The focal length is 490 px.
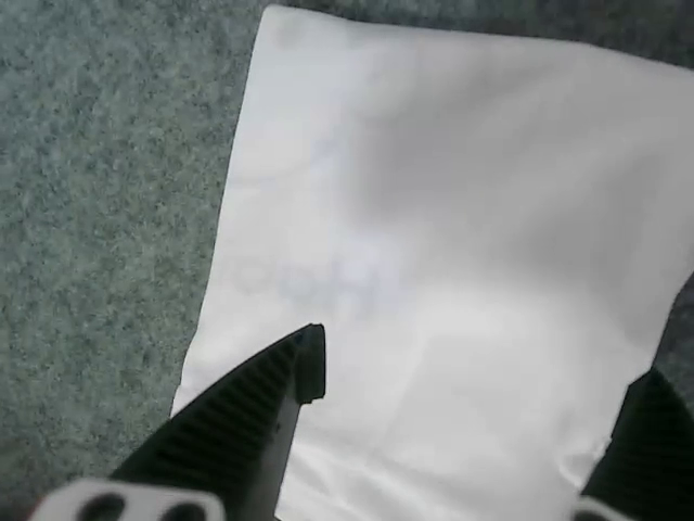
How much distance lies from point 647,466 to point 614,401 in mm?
84

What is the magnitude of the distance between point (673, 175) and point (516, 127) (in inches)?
1.88

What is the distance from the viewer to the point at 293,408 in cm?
11.1

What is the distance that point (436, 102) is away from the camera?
16.6cm

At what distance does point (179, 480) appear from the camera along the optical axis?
80 mm

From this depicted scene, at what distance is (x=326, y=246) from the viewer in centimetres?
18.5

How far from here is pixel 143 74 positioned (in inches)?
8.04

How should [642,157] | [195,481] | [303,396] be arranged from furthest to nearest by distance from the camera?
[642,157] → [303,396] → [195,481]

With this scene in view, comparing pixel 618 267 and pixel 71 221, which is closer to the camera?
pixel 618 267

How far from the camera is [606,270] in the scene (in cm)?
15.5

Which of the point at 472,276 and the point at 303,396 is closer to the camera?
the point at 303,396

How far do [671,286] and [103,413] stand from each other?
0.237 metres

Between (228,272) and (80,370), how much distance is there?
0.096m

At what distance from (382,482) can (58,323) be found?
0.168 meters

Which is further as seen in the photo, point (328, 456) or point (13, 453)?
point (13, 453)

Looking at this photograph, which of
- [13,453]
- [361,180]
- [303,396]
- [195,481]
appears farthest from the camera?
[13,453]

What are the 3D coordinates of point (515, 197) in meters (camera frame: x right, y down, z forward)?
(0.052, -0.021, 0.161)

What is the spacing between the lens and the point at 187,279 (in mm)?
207

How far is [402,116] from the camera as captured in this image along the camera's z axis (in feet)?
0.559

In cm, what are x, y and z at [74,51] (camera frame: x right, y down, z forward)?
(-12.4, -9.2, 21.4)

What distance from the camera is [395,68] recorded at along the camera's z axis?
0.169 meters

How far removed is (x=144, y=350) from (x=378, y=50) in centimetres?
15.9

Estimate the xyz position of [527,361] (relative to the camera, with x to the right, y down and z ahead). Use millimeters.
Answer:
(57, 34, 165)
